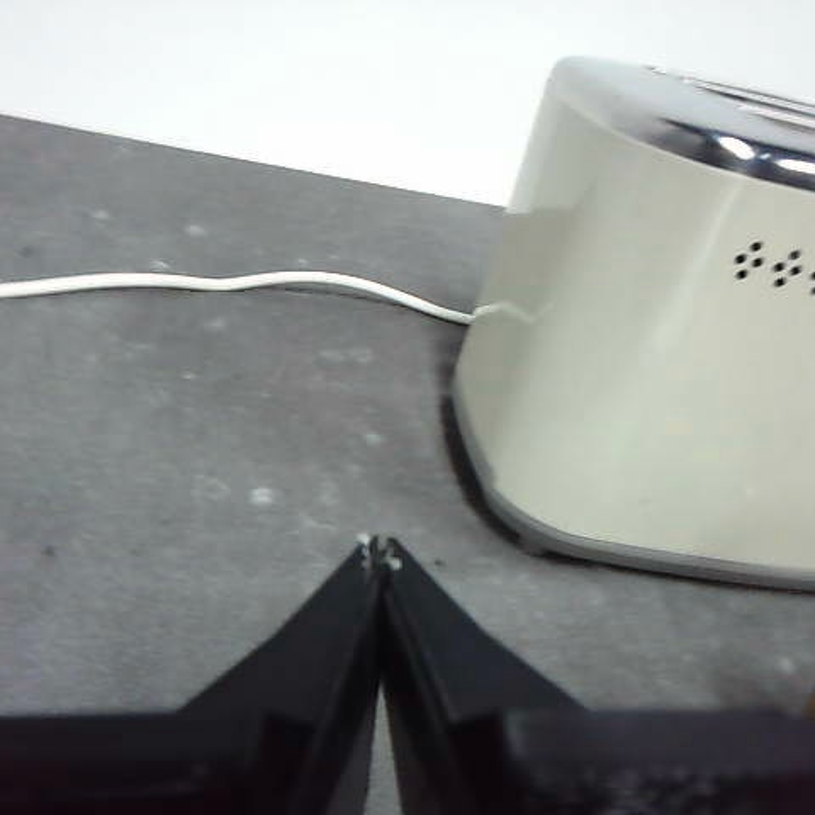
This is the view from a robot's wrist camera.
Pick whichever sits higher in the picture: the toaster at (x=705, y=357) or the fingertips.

The toaster at (x=705, y=357).

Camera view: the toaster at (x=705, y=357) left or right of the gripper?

Right.

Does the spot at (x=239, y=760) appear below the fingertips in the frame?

Yes.

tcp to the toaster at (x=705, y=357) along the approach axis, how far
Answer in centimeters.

13.3 cm.

